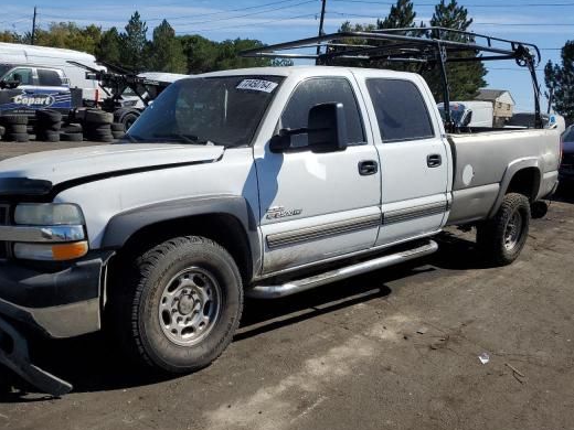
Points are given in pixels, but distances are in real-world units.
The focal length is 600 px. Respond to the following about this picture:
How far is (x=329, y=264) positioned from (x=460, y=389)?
1383mm

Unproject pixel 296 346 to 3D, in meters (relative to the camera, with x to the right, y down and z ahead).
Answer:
(0.07, 0.93, 4.24)

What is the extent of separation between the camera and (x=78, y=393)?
11.3 ft

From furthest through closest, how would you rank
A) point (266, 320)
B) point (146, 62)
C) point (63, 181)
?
point (146, 62), point (266, 320), point (63, 181)

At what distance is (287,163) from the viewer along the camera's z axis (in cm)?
411

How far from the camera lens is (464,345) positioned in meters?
4.44

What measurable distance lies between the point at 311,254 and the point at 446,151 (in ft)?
5.96

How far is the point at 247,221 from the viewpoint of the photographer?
3.86 m

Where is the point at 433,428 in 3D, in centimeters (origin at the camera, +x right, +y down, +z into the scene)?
(80, 116, 329)

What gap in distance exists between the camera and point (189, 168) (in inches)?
144

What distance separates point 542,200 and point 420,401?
4736 millimetres

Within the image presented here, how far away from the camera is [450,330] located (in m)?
4.72

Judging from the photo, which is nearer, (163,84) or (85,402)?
(85,402)

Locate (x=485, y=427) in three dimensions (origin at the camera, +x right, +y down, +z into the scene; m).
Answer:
(1.09, 1.17, 3.33)

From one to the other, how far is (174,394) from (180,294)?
1.91ft

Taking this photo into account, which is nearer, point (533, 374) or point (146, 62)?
point (533, 374)

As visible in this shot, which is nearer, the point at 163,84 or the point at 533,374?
the point at 533,374

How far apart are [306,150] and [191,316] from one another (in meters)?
1.37

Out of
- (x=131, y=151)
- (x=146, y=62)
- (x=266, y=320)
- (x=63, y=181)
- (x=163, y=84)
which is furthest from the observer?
(x=146, y=62)

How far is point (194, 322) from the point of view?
373 centimetres

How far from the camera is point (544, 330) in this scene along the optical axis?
4861 mm

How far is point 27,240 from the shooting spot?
10.5ft

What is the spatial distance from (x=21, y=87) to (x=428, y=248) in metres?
16.0
